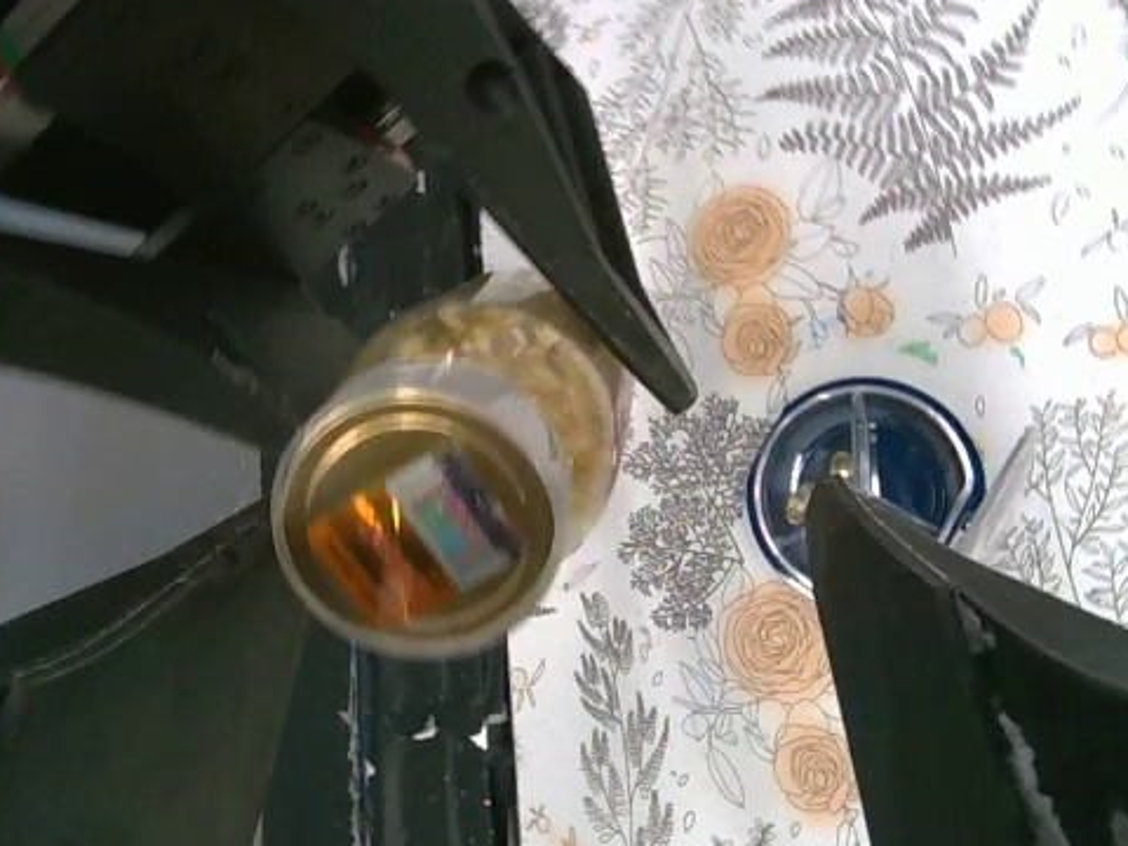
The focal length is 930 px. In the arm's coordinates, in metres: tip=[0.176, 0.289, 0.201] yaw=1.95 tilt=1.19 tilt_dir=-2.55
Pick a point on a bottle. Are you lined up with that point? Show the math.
Bottle: at (457, 468)
Where the gripper would land if it went straight down: (565, 504)
Gap right in the picture: about 0.000 m
Gap up in the picture: about 0.001 m
Picture right, in the arm's axes = (cos(yaw), sin(yaw)) = (cos(1.95), sin(1.95)) = (-0.370, 0.929)
Picture up, in the arm's axes = (-sin(yaw), cos(yaw)) = (-0.929, -0.370)
Move = gap right * picture right + gap up * picture up = 0.000 * (-0.370, 0.929) + 0.001 * (-0.929, -0.370) = (-0.001, 0.000) m
New position = tip + move = (0.176, 0.289) + (-0.001, 0.000) = (0.175, 0.289) m
Length of the move = sqrt((-0.001)^2 + 0.000^2) = 0.001 m
Lined up (within 0.02 m)? 0.001 < 0.02, so yes
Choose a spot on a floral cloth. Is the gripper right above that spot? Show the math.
Floral cloth: at (842, 29)
Where the gripper would land if it went straight down: (565, 504)
Gap right in the picture: about 0.021 m
Gap up in the picture: about 0.198 m
Picture right, in the arm's axes = (cos(yaw), sin(yaw)) = (cos(1.95), sin(1.95)) = (-0.370, 0.929)
Picture up, in the arm's axes = (-sin(yaw), cos(yaw)) = (-0.929, -0.370)
Move = gap right * picture right + gap up * picture up = 0.021 * (-0.370, 0.929) + 0.198 * (-0.929, -0.370) = (-0.192, -0.054) m
New position = tip + move = (0.176, 0.289) + (-0.192, -0.054) = (-0.016, 0.235) m
Length of the move = sqrt((-0.192)^2 + (-0.054)^2) = 0.199 m
Lined up (within 0.02 m)? 0.199 >= 0.02, so no
